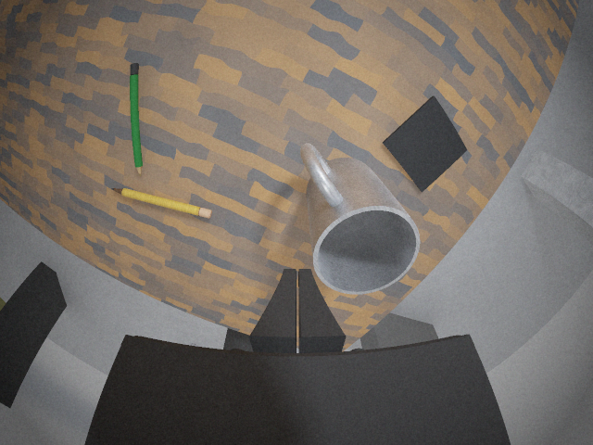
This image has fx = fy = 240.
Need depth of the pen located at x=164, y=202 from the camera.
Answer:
237 mm
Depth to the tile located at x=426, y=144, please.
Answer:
212 mm
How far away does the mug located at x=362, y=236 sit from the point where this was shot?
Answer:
230 mm
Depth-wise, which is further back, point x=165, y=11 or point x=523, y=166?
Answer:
point x=523, y=166
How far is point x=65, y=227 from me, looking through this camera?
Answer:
263 mm
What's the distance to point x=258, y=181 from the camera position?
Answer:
237 mm
